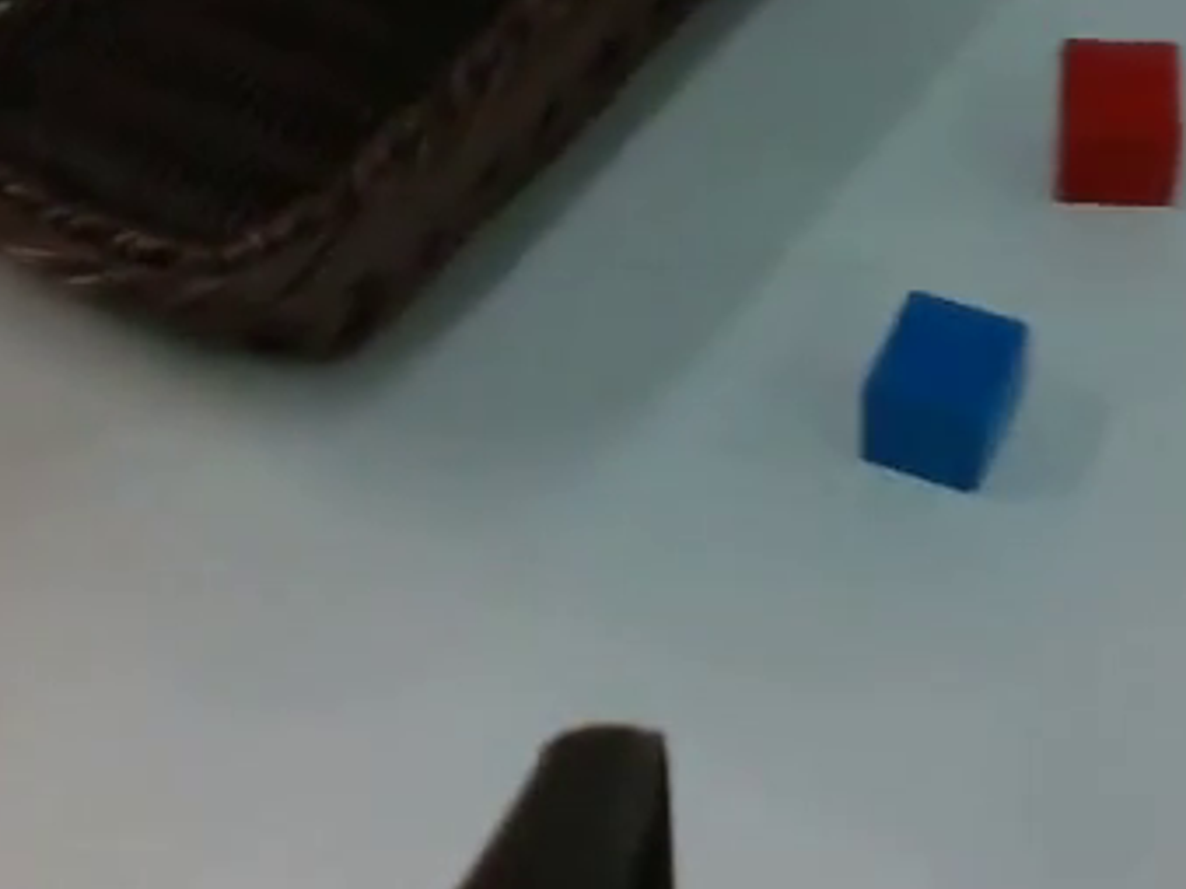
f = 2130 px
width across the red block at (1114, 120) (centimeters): 2.9
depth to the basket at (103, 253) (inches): 17.2
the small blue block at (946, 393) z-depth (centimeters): 44.8
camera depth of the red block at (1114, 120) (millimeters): 500
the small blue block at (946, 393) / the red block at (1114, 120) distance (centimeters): 9.2
